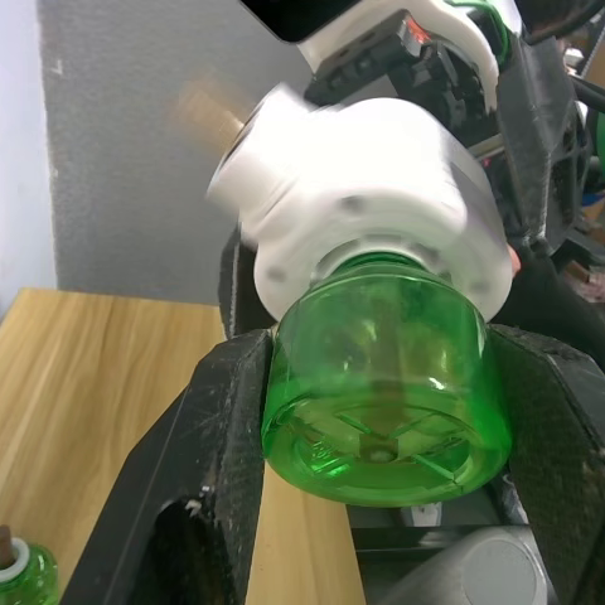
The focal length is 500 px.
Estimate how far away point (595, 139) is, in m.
0.294
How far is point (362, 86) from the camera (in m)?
0.137
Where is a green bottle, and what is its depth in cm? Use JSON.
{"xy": [378, 398], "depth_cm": 7.8}
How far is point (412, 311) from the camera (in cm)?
8.7
